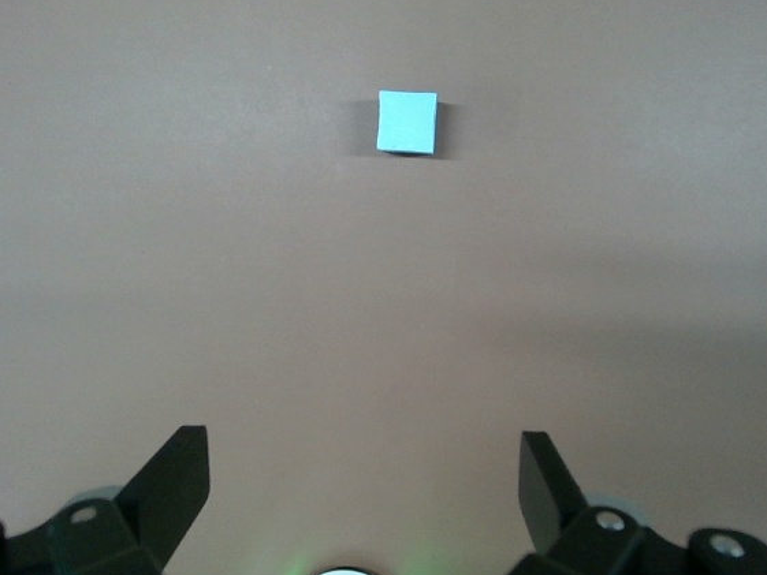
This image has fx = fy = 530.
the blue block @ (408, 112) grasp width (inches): 2
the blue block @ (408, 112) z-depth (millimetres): 538
